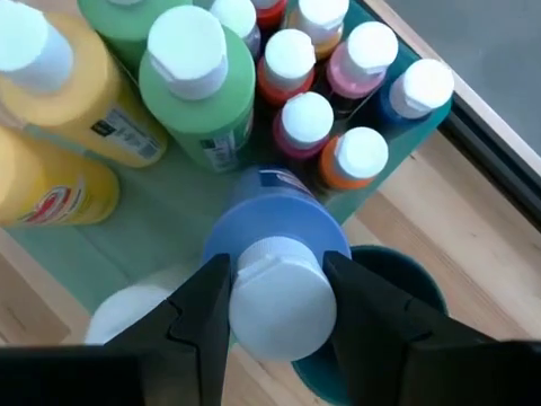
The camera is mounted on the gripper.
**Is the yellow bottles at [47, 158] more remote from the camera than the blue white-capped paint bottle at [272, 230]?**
Yes

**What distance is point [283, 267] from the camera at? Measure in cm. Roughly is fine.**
9 cm

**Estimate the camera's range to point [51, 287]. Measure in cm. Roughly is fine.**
28 cm

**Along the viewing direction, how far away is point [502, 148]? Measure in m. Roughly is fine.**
0.29 m

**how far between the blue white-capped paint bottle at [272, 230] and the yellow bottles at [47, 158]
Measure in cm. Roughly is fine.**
13 cm

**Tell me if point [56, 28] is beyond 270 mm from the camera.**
No

